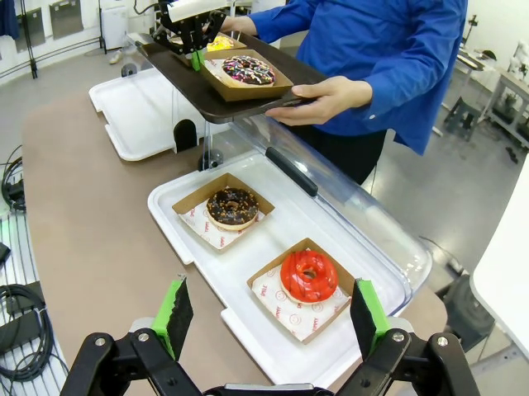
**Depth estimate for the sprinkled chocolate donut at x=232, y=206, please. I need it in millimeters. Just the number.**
544

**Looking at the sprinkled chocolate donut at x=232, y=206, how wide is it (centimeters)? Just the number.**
9.2

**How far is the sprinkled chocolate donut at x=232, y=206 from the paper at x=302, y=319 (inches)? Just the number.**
9.3

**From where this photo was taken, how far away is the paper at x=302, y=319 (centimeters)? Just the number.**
43.4

